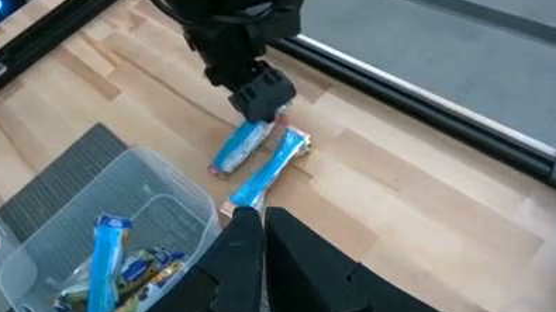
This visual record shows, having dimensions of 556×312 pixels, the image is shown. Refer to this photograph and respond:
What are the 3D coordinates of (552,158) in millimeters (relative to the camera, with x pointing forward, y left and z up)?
(466, -259, -2)

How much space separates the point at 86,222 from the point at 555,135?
1.432 m

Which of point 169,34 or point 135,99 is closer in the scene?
point 135,99

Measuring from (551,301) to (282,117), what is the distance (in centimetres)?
32.4

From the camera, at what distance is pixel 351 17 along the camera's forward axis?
76.33 inches

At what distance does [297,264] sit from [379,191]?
42.8 cm

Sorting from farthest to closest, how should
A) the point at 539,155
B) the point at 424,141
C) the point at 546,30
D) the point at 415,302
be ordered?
the point at 546,30
the point at 424,141
the point at 539,155
the point at 415,302

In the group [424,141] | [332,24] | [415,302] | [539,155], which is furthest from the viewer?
[332,24]

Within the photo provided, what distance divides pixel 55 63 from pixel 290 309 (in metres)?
0.760

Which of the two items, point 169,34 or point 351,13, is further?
point 351,13

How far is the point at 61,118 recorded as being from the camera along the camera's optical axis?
64.6cm

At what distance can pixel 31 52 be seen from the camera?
2.395 feet

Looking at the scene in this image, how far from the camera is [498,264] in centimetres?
43.1

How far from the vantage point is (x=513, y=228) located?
44.9 centimetres

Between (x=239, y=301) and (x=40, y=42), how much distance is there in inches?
32.12

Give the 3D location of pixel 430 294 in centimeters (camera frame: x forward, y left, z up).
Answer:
(42.6, -13.3, -12.3)

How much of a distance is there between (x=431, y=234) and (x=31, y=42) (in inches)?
27.37

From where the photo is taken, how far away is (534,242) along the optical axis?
438mm

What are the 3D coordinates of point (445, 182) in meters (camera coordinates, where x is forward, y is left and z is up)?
(0.487, -0.168, -0.026)

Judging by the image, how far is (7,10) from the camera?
1.867 m

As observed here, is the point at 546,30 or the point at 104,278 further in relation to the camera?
the point at 546,30

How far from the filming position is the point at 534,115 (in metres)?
1.518

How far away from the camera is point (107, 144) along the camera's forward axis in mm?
598
